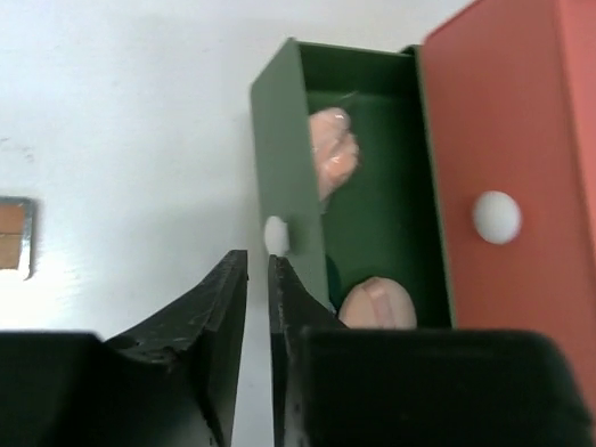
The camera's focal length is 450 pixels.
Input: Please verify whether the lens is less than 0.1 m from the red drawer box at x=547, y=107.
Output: No.
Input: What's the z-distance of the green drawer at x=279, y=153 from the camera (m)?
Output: 0.229 m.
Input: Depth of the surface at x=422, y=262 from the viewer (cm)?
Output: 29.1 cm.
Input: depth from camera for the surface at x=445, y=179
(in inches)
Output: 8.8 in.
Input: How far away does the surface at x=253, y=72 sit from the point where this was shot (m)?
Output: 0.352 m.
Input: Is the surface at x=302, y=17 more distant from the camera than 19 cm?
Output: Yes.
